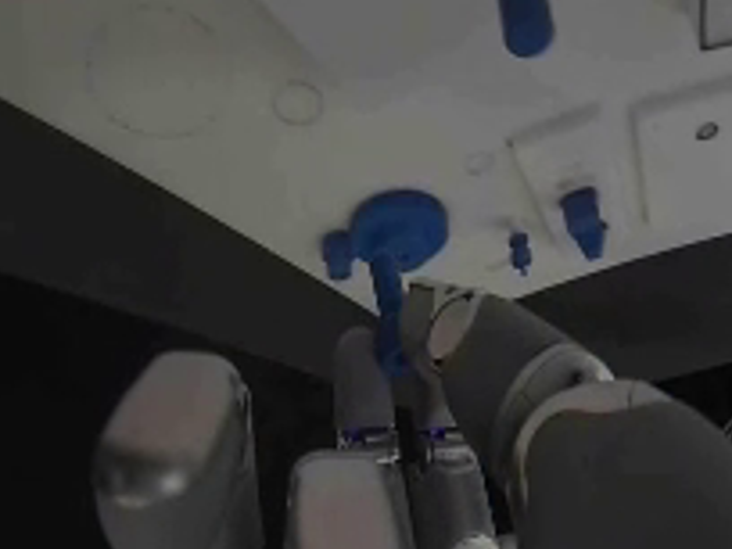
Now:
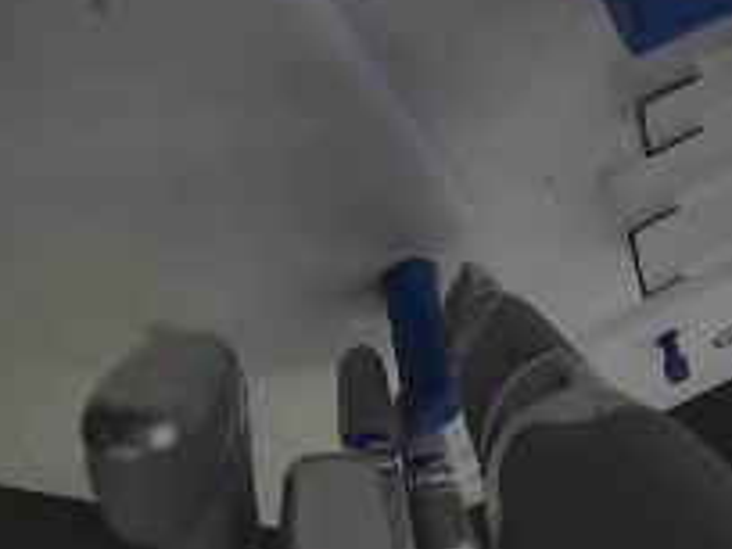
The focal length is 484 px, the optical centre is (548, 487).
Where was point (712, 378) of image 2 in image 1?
out of view
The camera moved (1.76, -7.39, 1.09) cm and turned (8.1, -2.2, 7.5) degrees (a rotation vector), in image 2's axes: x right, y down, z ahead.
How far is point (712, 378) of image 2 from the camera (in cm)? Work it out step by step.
Same point in image 1: out of view, so can't triangulate
Depth ≈ 33.6 cm
